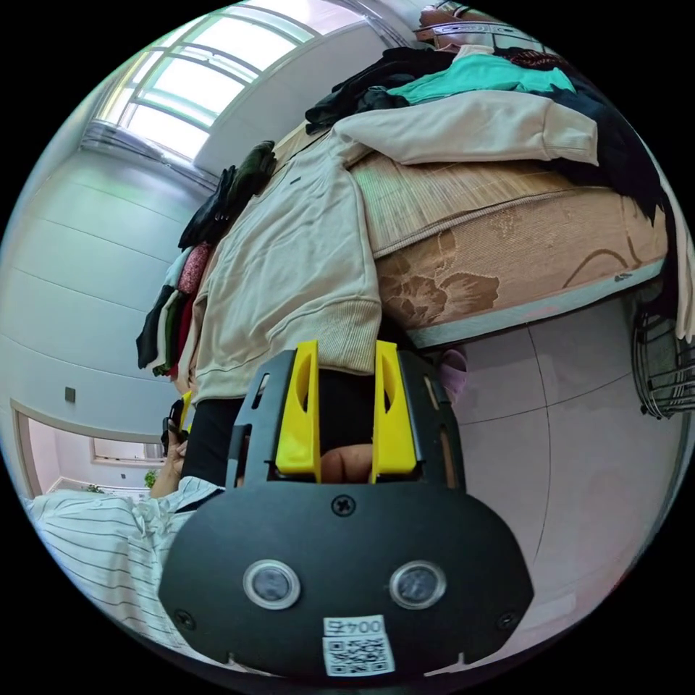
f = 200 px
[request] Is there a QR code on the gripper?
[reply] Yes, there is a QR code on the gripper.
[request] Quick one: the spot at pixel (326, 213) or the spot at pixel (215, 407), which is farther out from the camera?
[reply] The spot at pixel (215, 407).
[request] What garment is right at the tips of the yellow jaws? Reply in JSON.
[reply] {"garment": "sweatshirt", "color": "beige"}
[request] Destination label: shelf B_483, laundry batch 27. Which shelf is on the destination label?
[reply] The destination label says shelf B_483.
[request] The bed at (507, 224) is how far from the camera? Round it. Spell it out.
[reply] Eighteen centimetres.
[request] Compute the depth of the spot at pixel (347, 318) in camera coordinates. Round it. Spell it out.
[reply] Twenty-four centimetres.
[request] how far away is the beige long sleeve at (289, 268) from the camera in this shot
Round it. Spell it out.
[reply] Thirty-five centimetres.
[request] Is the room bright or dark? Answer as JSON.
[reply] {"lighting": "bright"}
